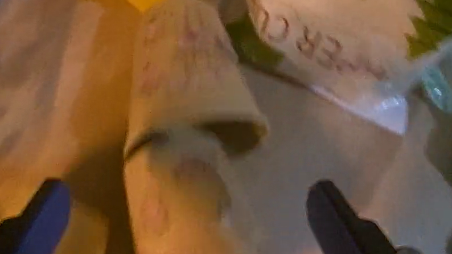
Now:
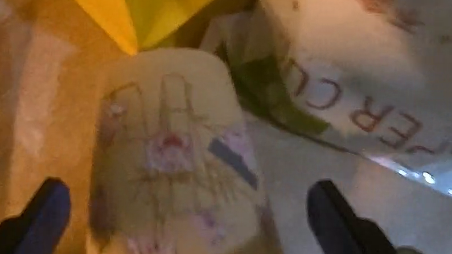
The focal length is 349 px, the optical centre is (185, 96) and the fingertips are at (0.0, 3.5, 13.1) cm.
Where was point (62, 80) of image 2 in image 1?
[100, 30]
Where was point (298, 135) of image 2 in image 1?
[261, 74]
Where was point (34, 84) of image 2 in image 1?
[78, 33]
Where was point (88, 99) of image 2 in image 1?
[118, 44]
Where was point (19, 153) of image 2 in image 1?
[63, 79]
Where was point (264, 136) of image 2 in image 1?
[238, 73]
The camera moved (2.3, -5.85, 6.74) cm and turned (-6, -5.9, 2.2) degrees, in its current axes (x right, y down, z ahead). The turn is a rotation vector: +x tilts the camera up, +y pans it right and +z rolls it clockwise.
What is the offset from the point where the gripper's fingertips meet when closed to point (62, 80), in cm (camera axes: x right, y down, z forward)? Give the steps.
Match in image 1: (100, 30)
Lens distortion: small
With the camera's turn undone = (100, 30) rotated by (6, 5.9, -2.2) degrees = (132, -4)
Disparity in y = -4 - 80 = -84 px
Pixels from centre = -4 - 96 = -100 px
Depth = (focal length * move down - pixels from centre * move ahead) / disparity = (349 * (-5.85) - (-100) * 6.74) / (-84) = (-2041.65 - (-674)) / (-84) = -1367.65 / (-84) = 16.3 cm
Right of the camera: about -6.0 cm
Down from the camera: about -0.8 cm
Offset = (right, down, depth) - fingertips = (-6.0, -0.8, 16.3) - (0.0, 3.5, 13.1) = (-6.0, -4.3, 3.2) cm
Between the fingers? no
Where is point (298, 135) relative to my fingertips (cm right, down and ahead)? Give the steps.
Match in image 1: (261, 74)
Lens distortion: small
With the camera's turn undone = (261, 74) rotated by (6, 5.9, -2.2) degrees = (299, 32)
Disparity in y = 32 - 135 = -103 px
Pixels from centre = 32 - 96 = -64 px
Depth = (focal length * move down - pixels from centre * move ahead) / disparity = (349 * (-5.85) - (-64) * 6.74) / (-103) = (-2041.65 - (-431.36)) / (-103) = -1610.29 / (-103) = 15.6 cm
Right of the camera: about 5.2 cm
Down from the camera: about 1.8 cm
Offset = (right, down, depth) - fingertips = (5.2, 1.8, 15.6) - (0.0, 3.5, 13.1) = (5.2, -1.7, 2.5) cm
Between the fingers? no
